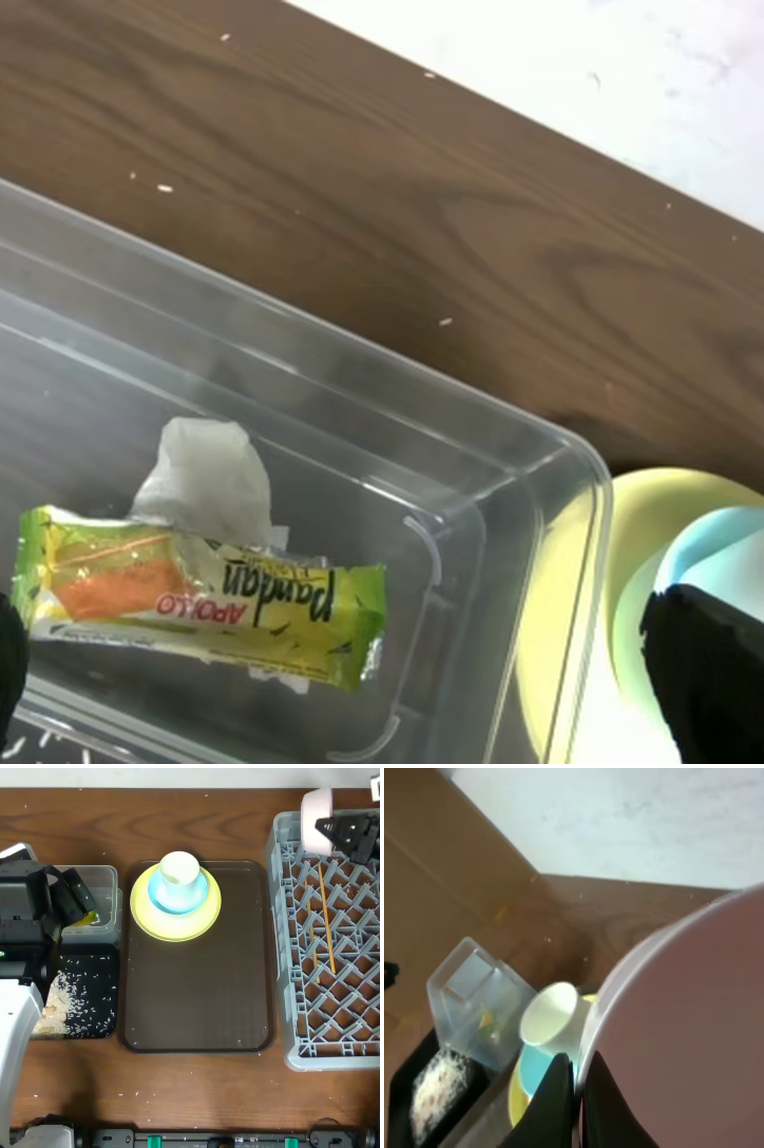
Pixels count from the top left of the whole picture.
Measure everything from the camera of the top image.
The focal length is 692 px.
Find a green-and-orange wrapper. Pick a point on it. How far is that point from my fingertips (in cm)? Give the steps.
Where the fingertips would meet: at (323, 627), depth ≈ 9.5 cm
Green-and-orange wrapper: at (202, 595), depth ≈ 24.2 cm
Forward = object depth - fingertip depth = 24.2 - 9.5 = 14.7 cm
Right of the fingertips ≈ -4.4 cm
Down from the fingertips ≈ 4.1 cm
Total distance = sqrt(forward^2 + right^2 + down^2) = sqrt(14.7^2 + (-4.4)^2 + 4.1^2) = 15.9 cm
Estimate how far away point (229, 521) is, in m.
0.264
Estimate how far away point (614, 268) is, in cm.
40.4
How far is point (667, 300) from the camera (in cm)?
40.3
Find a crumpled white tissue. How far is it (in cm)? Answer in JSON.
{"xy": [211, 478], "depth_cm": 26.7}
